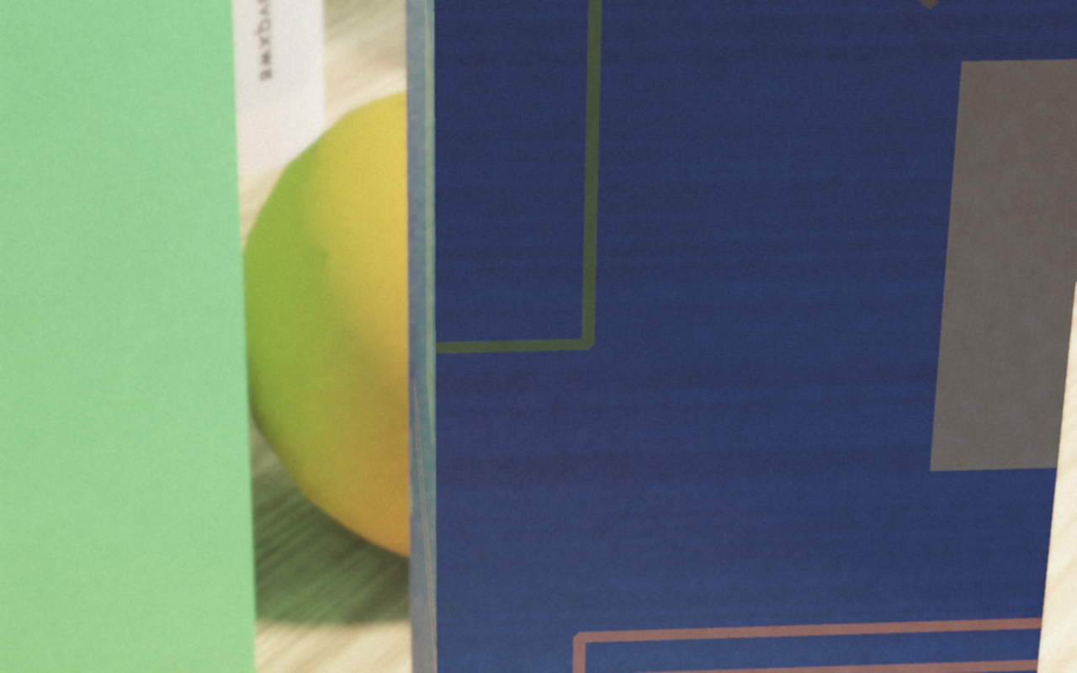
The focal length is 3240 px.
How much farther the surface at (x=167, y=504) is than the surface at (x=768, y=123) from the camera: 18.7 cm.
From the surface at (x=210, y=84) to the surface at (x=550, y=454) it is 15.8 cm.
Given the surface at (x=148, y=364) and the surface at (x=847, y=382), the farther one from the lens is the surface at (x=148, y=364).
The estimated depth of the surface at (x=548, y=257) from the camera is 30.4 cm.
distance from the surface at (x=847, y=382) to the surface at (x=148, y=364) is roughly 18.3 cm
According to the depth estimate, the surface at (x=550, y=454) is 31.4 cm from the camera.
